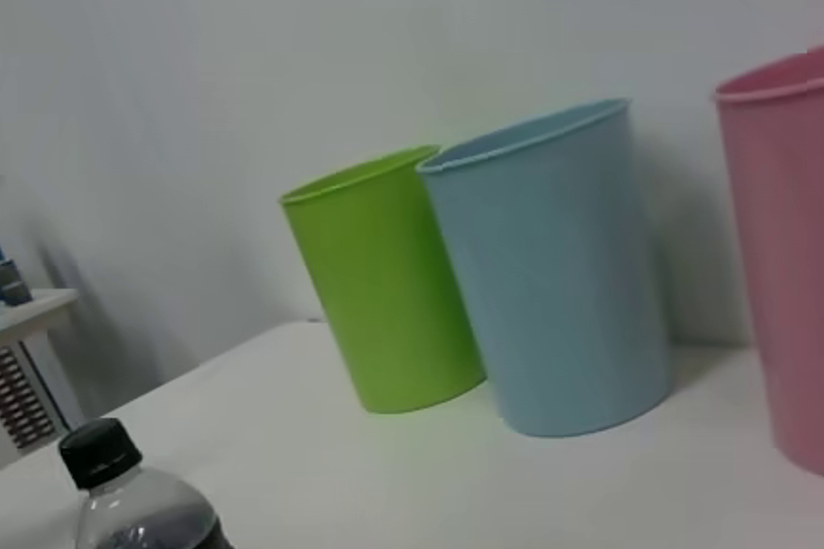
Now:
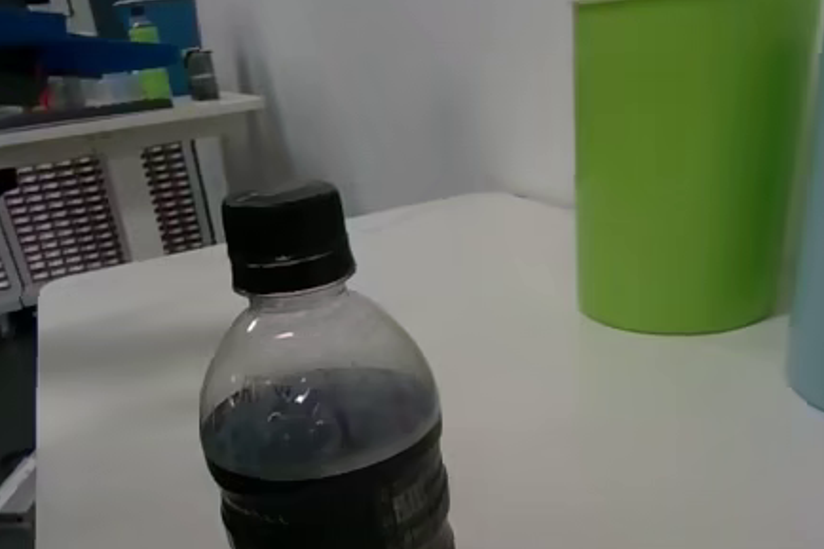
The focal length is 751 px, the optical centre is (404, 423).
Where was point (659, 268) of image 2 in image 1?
[399, 366]
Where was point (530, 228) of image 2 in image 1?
[322, 349]
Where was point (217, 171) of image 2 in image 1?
[49, 358]
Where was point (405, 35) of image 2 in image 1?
[182, 215]
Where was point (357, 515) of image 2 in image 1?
out of view
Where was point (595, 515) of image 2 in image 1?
out of view
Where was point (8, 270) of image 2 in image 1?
out of view
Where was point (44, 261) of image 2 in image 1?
out of view
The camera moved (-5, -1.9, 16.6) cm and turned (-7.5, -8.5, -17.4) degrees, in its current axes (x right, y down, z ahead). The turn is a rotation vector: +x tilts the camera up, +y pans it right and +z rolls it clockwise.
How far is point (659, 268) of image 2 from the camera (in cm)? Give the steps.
Same point in image 1: (399, 366)
Lens distortion: small
With the camera's turn undone = (399, 366) rotated by (7.5, 8.5, 17.4) degrees = (544, 284)
Shift in x = 544 - 659 = -115 px
Pixels from centre = 544 - 404 = 140 px
Depth = (focal length · move right - pixels from centre · move ahead) / shift = (751 · (-5) - 140 · 16.6) / (-115) = (-3755 - 2324) / (-115) = -6079 / (-115) = 52.9 cm
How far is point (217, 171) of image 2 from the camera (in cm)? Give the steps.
Same point in image 1: (49, 358)
Lens distortion: small
With the camera's turn undone = (49, 358) rotated by (7.5, 8.5, 17.4) degrees = (217, 180)
Shift in y = 180 - 171 = 9 px, too small to triangulate
Depth ≈ 272.3 cm
